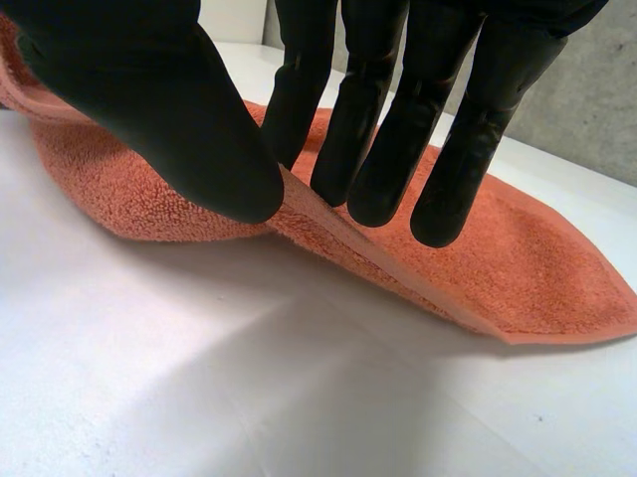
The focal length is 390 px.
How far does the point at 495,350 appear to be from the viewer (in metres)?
0.18

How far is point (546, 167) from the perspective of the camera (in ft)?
1.69

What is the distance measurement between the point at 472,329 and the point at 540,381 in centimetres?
3.5

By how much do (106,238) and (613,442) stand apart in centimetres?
23.7

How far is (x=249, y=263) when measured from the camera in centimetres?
19.4

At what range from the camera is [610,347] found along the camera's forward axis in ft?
0.65

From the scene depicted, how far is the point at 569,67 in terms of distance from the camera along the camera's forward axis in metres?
0.54

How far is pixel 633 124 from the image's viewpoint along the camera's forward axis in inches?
19.99

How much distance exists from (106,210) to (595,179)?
0.58 metres

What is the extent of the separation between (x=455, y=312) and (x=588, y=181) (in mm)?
437

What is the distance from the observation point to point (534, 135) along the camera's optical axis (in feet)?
1.93

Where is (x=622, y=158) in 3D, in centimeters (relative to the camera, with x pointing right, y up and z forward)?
(41.6, 10.4, 52.5)

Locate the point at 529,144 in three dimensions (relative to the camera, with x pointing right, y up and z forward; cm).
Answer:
(32.7, 13.9, 59.6)

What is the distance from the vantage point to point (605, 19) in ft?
1.64

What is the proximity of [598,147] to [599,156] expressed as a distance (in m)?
0.01

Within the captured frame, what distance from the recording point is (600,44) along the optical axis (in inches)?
20.01

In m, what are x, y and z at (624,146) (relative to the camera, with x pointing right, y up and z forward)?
(0.415, 0.119, 0.520)

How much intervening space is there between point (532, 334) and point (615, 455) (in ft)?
0.19
